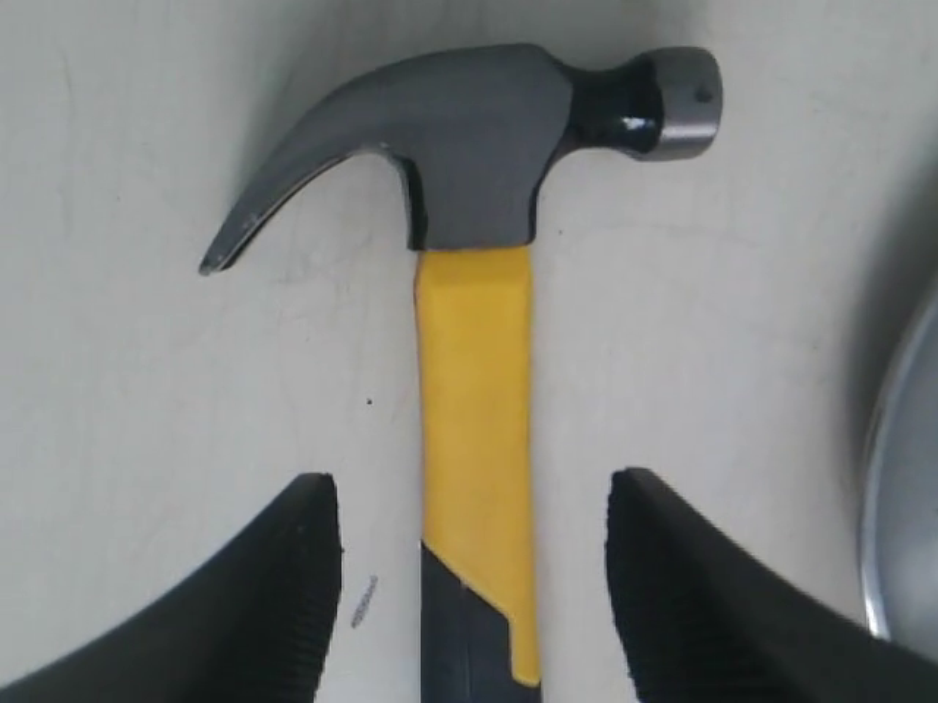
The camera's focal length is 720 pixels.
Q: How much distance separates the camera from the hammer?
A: 13.4 centimetres
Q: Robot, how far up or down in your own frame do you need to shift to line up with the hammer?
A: 6.1 centimetres up
